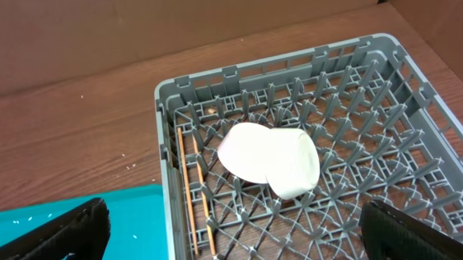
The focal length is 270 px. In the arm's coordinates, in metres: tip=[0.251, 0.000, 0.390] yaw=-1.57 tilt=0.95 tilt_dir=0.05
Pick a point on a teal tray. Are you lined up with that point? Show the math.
Teal tray: pixel (137, 244)
Going straight down, the gripper lands at: (251, 256)
Error right in the picture ≈ -0.198 m
Error up in the picture ≈ 0.017 m
Picture right, in the arm's axes = (cos(yaw), sin(yaw)) = (cos(-1.57), sin(-1.57)) = (0.001, -1.000)
Picture up, in the arm's axes = (-sin(yaw), cos(yaw)) = (1.000, 0.001)
Move = error right × picture right + error up × picture up = -0.198 × (0.001, -1.000) + 0.017 × (1.000, 0.001) = (0.017, 0.198) m
New position = tip + move = (0.251, 0.000) + (0.017, 0.198) = (0.268, 0.198) m
Length of the move = √(0.017² + 0.198²) = 0.199 m
Lined up (within 0.02 m)? 0.199 ≥ 0.02, so no
